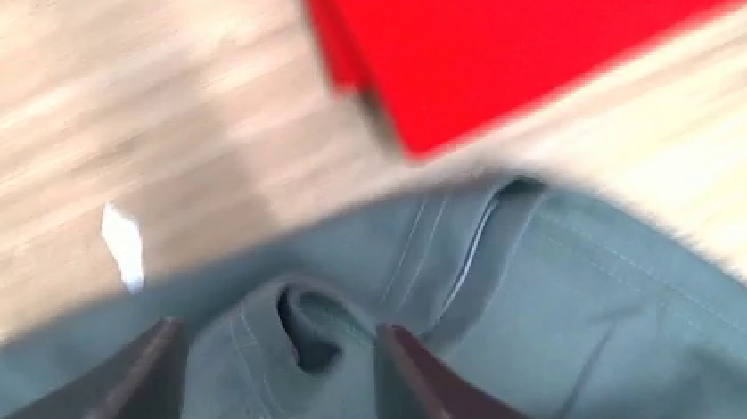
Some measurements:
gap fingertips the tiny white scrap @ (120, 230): 0.095 meters
